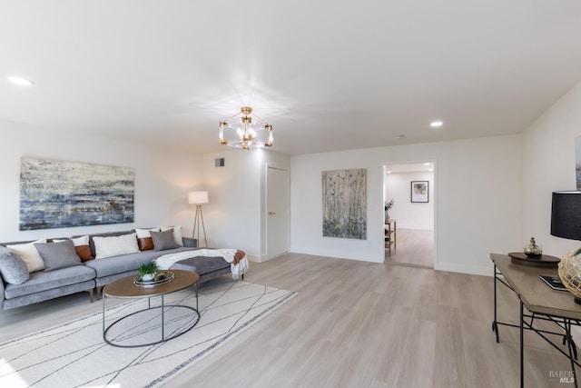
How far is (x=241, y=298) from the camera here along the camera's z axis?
3494 millimetres

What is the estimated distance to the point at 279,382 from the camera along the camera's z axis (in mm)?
1931

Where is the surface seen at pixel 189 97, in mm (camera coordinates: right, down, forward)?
(-1046, -995, 2717)

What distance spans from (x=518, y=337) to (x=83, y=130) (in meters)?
6.08

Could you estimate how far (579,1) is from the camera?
1.40 meters

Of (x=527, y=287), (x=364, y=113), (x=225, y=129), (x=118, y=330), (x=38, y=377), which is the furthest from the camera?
(x=225, y=129)

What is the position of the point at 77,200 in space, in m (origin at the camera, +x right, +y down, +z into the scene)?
(-3.34, 0.10, 4.13)

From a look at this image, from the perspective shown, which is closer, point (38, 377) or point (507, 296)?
point (38, 377)

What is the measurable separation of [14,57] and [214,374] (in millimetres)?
2812

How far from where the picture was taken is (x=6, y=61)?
200 cm

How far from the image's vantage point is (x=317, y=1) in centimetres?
140

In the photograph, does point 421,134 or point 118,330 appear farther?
point 421,134

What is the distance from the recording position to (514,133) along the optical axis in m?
4.24

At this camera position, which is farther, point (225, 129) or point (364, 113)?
point (225, 129)

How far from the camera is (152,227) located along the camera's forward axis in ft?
16.8

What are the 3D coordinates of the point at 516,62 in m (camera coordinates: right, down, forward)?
(1.73, -1.01, 2.01)

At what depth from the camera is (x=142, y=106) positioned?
300cm

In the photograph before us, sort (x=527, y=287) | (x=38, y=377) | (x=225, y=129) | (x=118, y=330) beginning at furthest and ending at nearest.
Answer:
1. (x=225, y=129)
2. (x=118, y=330)
3. (x=38, y=377)
4. (x=527, y=287)

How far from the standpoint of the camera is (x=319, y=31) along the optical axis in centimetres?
165

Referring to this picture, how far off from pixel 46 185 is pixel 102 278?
165 cm

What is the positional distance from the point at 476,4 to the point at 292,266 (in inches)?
180

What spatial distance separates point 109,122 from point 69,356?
281 centimetres

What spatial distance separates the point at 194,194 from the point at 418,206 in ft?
28.5
